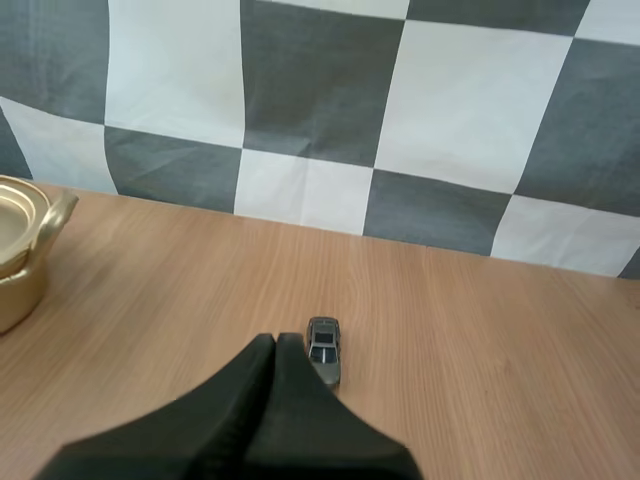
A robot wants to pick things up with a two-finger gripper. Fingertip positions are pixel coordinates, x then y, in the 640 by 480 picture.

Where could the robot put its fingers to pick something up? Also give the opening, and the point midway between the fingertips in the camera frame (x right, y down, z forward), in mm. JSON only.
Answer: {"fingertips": [[294, 353], [350, 357]], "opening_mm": 45, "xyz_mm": [0, 88, 304]}

